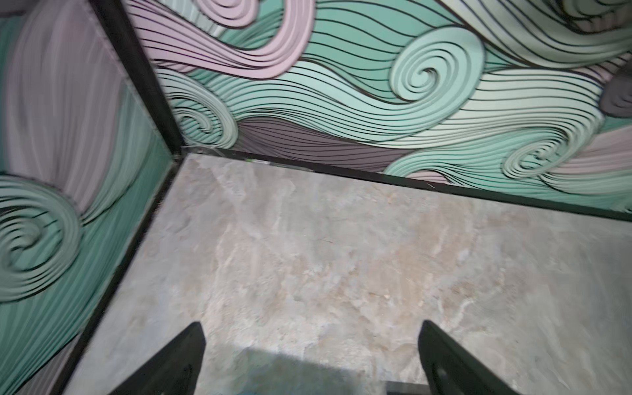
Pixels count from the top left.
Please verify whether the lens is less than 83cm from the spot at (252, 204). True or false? True
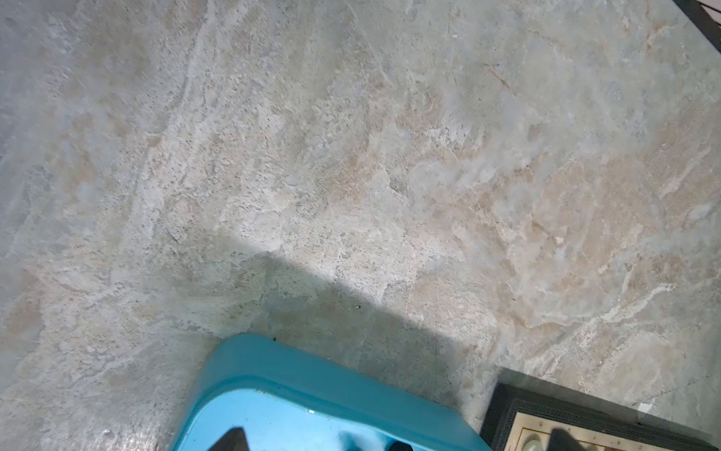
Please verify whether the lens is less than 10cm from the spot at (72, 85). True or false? False
